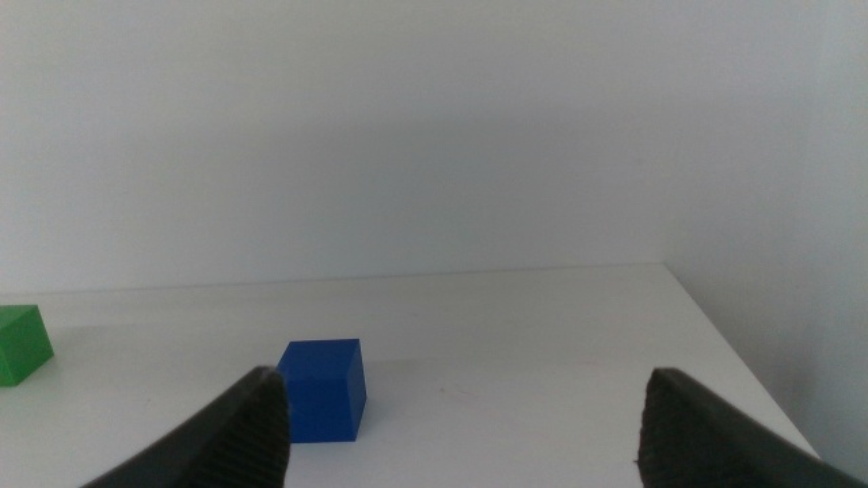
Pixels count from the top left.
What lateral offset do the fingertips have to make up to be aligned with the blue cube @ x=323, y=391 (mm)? Left by 77 mm.
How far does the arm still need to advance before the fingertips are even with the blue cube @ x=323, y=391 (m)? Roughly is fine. About 0.24 m.
